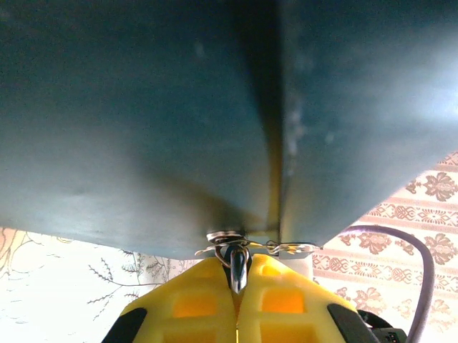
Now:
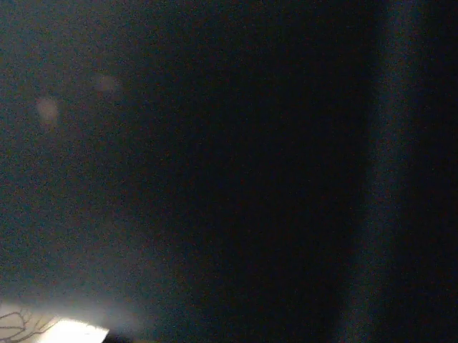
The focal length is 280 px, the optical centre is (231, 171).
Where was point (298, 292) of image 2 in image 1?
on the gripper
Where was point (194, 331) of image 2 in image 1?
on the gripper
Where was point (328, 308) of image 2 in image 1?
on the gripper
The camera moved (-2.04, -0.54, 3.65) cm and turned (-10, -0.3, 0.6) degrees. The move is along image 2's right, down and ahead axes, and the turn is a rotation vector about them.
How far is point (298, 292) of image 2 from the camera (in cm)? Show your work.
Same point in image 1: it moves with the camera, so can't triangulate
Depth ~ 4.9 cm
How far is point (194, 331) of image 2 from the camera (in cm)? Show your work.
Same point in image 1: it moves with the camera, so can't triangulate
Depth ~ 5.3 cm
